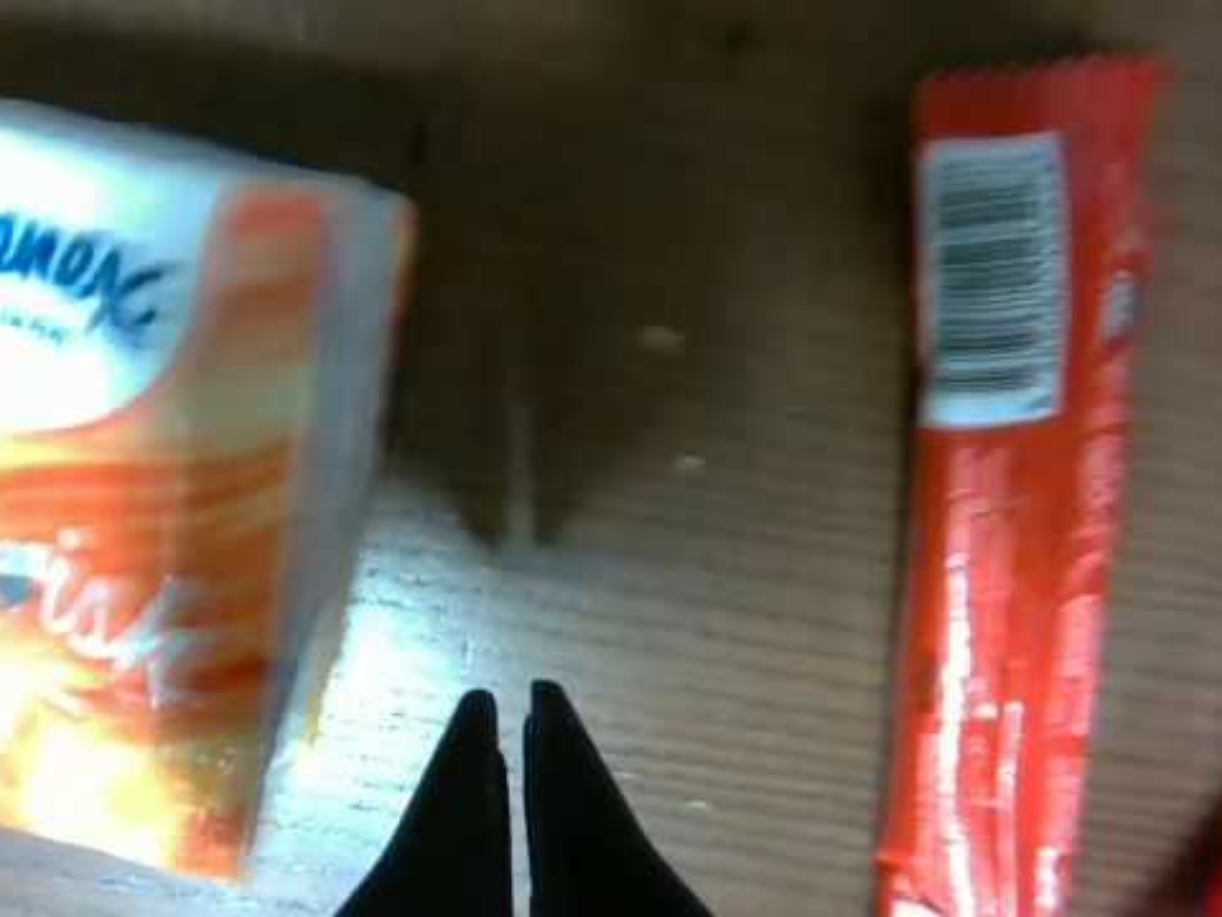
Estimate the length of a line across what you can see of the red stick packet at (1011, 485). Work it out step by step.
Real size ≈ 2.7 cm
Opposite edges: (912, 480), (1118, 491)
Size in the image = sqrt((1118 - 912)^2 + (491 - 480)^2) = 206 px
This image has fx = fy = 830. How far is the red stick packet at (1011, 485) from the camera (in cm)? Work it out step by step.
Depth = focal length * real size / size in the image = 830 * 2.7 / 206 = 10.9 cm
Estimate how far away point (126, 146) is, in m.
0.07
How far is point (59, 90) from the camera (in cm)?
9.2
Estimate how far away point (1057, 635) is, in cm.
11.0
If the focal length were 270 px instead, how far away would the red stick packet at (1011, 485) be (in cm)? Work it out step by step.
Depth = focal length * real size / size in the image = 270 * 2.7 / 206 = 3.5 cm
